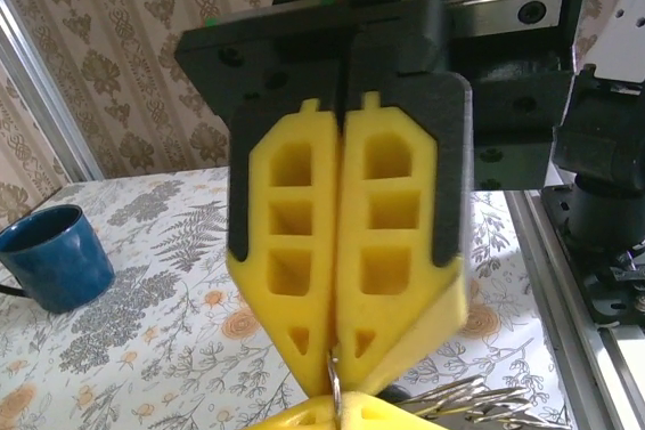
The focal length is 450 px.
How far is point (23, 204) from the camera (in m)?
0.71
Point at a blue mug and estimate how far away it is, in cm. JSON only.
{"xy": [50, 250], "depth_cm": 42.5}
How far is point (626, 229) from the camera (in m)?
0.36
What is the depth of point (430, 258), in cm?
8.8
